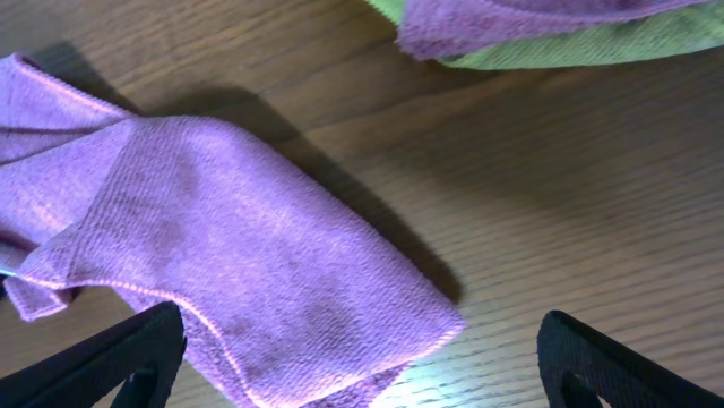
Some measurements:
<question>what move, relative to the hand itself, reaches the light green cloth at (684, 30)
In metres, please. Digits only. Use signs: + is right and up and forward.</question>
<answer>[+0.127, +0.073, +0.086]</answer>
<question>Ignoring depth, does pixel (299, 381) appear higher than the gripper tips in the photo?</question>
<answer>no</answer>
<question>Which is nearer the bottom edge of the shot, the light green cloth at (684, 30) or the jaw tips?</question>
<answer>the jaw tips</answer>
